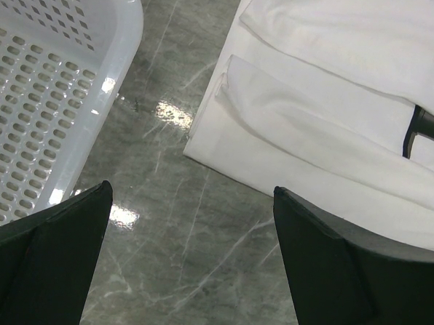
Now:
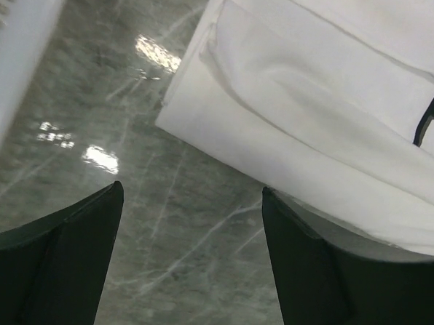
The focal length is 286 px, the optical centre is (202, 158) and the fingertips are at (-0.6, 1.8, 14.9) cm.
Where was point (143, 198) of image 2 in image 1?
[174, 218]
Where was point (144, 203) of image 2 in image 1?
[176, 222]
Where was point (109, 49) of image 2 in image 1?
[144, 98]
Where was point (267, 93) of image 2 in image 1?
[272, 123]
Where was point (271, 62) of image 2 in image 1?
[272, 98]
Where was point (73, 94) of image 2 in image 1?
[117, 134]
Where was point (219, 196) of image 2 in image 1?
[239, 213]
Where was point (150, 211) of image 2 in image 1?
[181, 230]
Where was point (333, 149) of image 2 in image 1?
[332, 165]
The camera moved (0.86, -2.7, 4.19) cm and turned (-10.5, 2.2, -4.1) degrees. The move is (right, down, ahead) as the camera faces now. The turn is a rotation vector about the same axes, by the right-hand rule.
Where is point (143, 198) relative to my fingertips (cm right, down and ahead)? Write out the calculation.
Same point in image 1: (174, 218)
Lens distortion: small
Without the rotation = (174, 218) rotated by (10.5, -2.2, 4.1) degrees = (161, 162)
Disparity in y = 162 − 198 = -36 px
Pixels from centre = 162 − 158 = 4 px
Depth = (focal length × move down − pixels from centre × move ahead) / disparity = (286 × (-2.7) − 4 × 4.19) / (-36) = (-772.2 − 16.76) / (-36) = -788.96 / (-36) = 21.9 cm
Right of the camera = (x − centre x) × depth / focal length = (143 − 202) × 21.9 / 286 = -4.5 cm
Down from the camera = (y − centre y) × depth / focal length = (198 − 158) × 21.9 / 286 = 3.1 cm
Offset = (right, down, depth) − fingertips = (-4.5, 3.1, 21.9) − (-0.6, 1.8, 14.9) = (-3.9, 1.3, 7.0) cm
Is that point where the fingertips would close? no
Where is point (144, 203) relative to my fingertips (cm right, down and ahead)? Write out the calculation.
Same point in image 1: (176, 222)
Lens distortion: small
Without the rotation = (176, 222) rotated by (10.5, -2.2, 4.1) degrees = (163, 166)
Disparity in y = 166 − 203 = -37 px
Pixels from centre = 166 − 158 = 8 px
Depth = (focal length × move down − pixels from centre × move ahead) / disparity = (286 × (-2.7) − 8 × 4.19) / (-37) = (-772.2 − 33.52) / (-37) = -805.72 / (-37) = 21.8 cm
Right of the camera = (x − centre x) × depth / focal length = (144 − 202) × 21.8 / 286 = -4.4 cm
Down from the camera = (y − centre y) × depth / focal length = (203 − 158) × 21.8 / 286 = 3.4 cm
Offset = (right, down, depth) − fingertips = (-4.4, 3.4, 21.8) − (-0.6, 1.8, 14.9) = (-3.8, 1.6, 6.9) cm
Is that point where the fingertips would close? no
